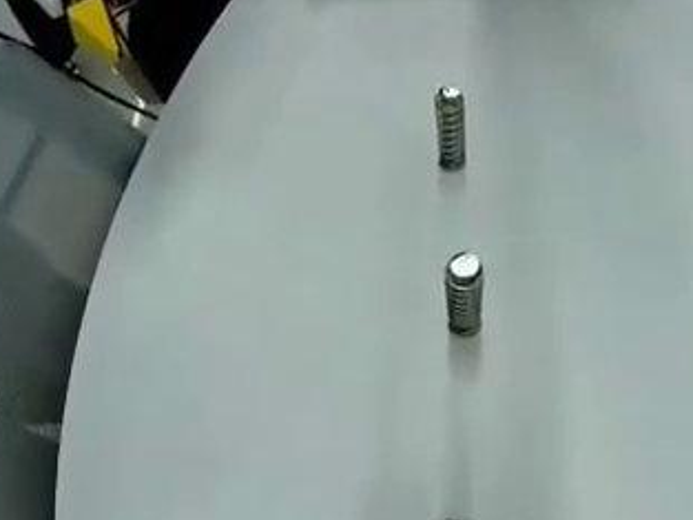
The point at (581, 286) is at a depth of 22.2 cm.
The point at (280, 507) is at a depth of 19.8 cm.
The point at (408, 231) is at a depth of 26.1 cm.
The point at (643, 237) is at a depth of 22.9 cm.
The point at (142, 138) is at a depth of 38.1 cm.
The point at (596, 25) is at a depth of 35.0 cm.
